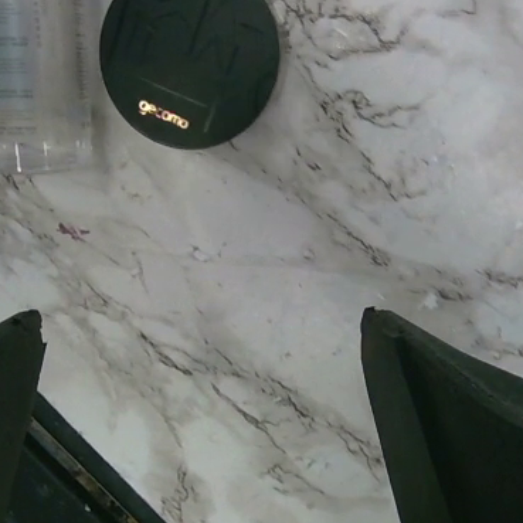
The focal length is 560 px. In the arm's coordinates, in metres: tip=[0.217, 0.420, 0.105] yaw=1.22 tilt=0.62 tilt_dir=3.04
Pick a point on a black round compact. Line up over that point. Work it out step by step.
Black round compact: pixel (190, 47)
Spot straight below the gripper: (249, 242)
Offset right in the picture ≈ -0.015 m
Offset up in the picture ≈ 0.074 m
Picture right, in the arm's axes = (cos(yaw), sin(yaw)) = (cos(1.22), sin(1.22)) = (0.344, 0.939)
Picture up, in the arm's axes = (-sin(yaw), cos(yaw)) = (-0.939, 0.344)
Move = offset right · picture right + offset up · picture up = -0.015 · (0.344, 0.939) + 0.074 · (-0.939, 0.344) = (-0.075, 0.011) m
Target = tip + move = (0.217, 0.420) + (-0.075, 0.011) = (0.142, 0.431) m
Length of the move = √((-0.075)² + 0.011²) = 0.076 m
Lined up to begin with (within 0.02 m)? 0.076 ≥ 0.02, so no
